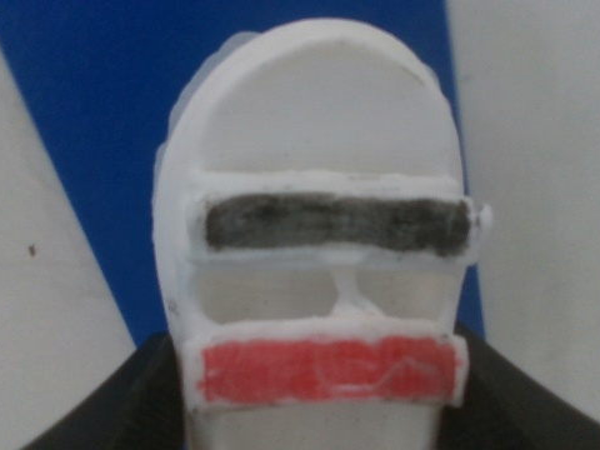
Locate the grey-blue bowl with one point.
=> I can't answer that: there isn't a grey-blue bowl in the photo.
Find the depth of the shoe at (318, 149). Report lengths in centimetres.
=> 9.5cm or so.
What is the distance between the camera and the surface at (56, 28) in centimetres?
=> Roughly 13.2cm.
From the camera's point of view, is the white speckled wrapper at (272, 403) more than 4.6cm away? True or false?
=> I can't answer that: there isn't a white speckled wrapper in the photo.
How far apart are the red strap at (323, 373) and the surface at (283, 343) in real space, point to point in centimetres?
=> 0.8cm
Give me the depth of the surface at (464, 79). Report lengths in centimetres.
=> The camera is 14.6cm from the surface at (464, 79).
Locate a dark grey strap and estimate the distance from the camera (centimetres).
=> (329, 225), 8.9cm
